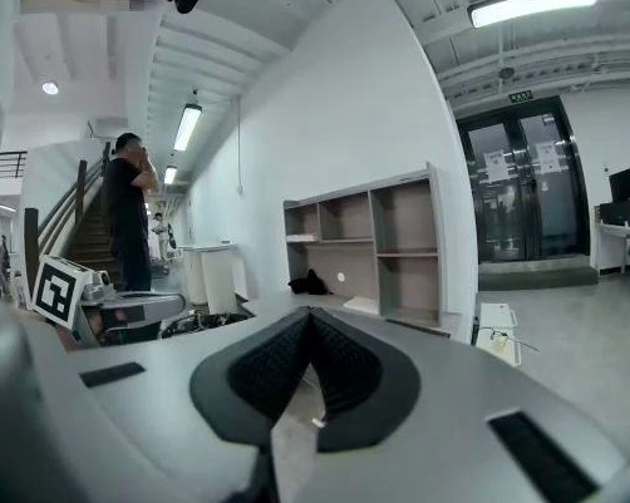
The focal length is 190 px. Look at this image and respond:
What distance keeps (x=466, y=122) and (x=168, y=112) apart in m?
4.71

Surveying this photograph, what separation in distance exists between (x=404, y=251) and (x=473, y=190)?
9.577 feet

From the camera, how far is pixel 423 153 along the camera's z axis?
0.69 meters

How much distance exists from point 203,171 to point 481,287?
5057 millimetres

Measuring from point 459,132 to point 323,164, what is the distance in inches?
120.82

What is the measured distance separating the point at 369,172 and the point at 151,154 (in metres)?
4.34

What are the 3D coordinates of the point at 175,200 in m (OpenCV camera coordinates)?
(-3.462, -1.148, 3.899)

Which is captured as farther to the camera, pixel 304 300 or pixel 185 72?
pixel 185 72

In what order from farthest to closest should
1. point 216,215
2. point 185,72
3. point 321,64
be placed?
1. point 216,215
2. point 185,72
3. point 321,64

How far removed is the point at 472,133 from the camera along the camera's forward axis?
2194 millimetres

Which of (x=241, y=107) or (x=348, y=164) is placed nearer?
(x=348, y=164)

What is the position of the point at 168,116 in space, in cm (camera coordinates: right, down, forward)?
(-215.6, -186.8, 187.2)

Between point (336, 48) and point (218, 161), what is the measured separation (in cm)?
227.2

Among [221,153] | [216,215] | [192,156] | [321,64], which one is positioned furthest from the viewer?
[192,156]

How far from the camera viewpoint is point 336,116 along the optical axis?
95.1cm

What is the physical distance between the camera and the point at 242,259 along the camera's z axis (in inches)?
83.19

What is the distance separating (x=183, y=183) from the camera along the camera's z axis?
147.18 inches

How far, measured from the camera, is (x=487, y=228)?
2.40 meters

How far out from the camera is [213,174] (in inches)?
102.83

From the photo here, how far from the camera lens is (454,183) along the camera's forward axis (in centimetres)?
63.2

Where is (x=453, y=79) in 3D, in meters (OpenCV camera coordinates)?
(1.713, -1.974, 1.376)

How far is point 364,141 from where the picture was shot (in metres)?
0.87

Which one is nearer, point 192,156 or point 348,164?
point 348,164
